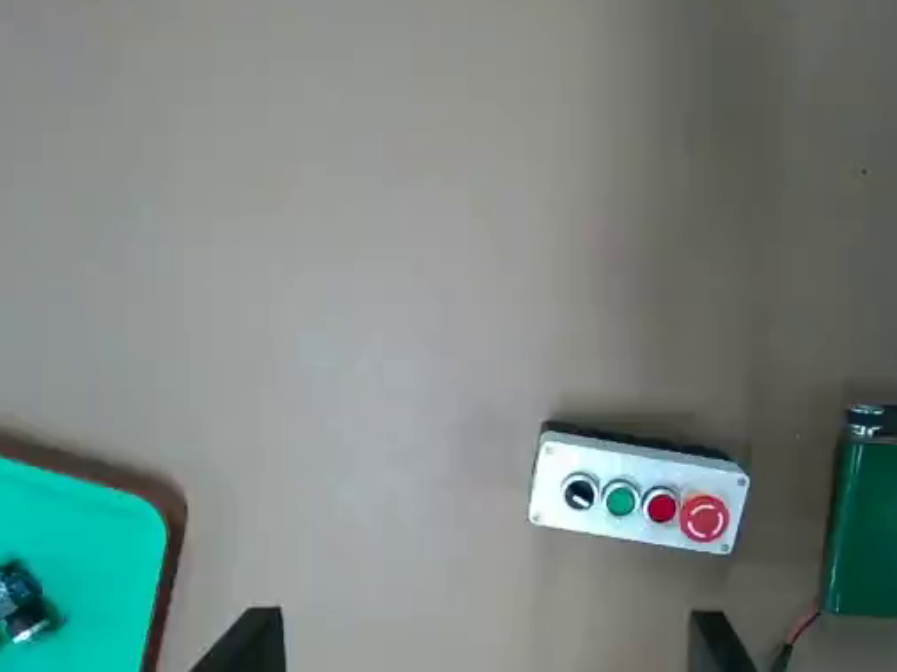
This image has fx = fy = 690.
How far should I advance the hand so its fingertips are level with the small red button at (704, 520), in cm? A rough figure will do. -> Approx. 38 cm
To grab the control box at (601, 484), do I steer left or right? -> Right
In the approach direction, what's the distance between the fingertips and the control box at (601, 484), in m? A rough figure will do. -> Approx. 0.39 m
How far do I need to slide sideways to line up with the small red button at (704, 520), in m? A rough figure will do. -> 0.14 m to the right
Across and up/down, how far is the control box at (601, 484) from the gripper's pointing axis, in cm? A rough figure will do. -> 6 cm to the right; 7 cm down
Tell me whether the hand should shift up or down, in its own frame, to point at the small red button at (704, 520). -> Down
